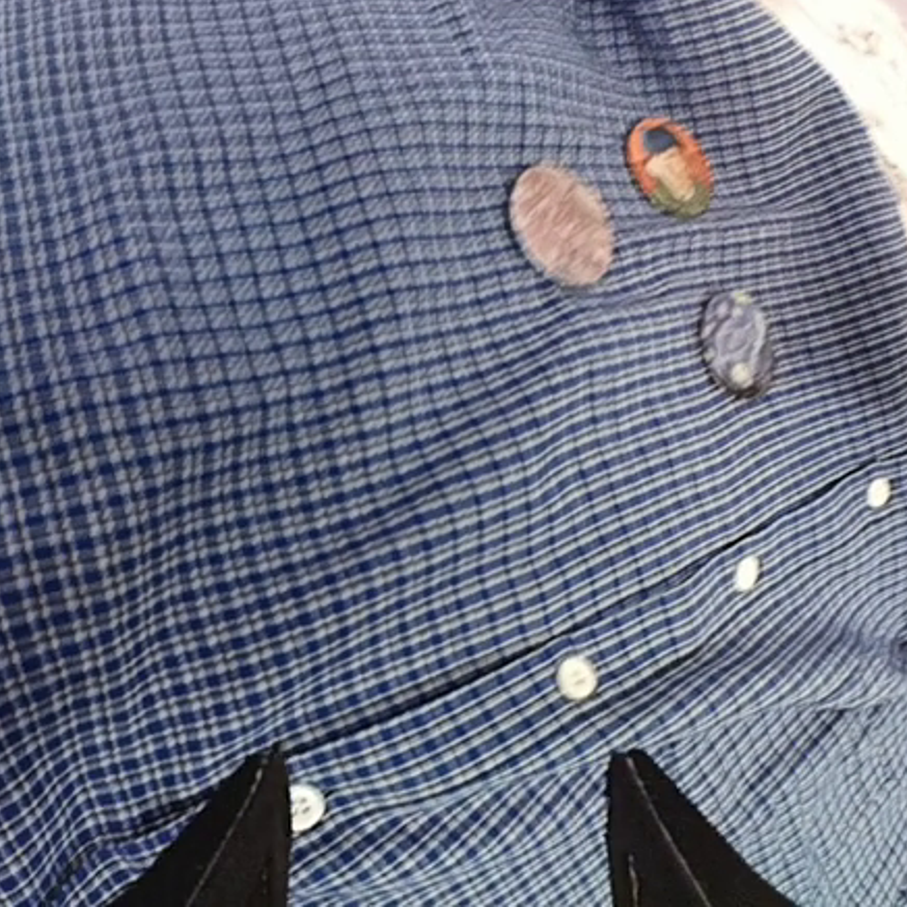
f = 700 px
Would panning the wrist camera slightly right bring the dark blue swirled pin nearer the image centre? Yes.
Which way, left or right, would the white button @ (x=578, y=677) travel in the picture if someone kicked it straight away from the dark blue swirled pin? Left.
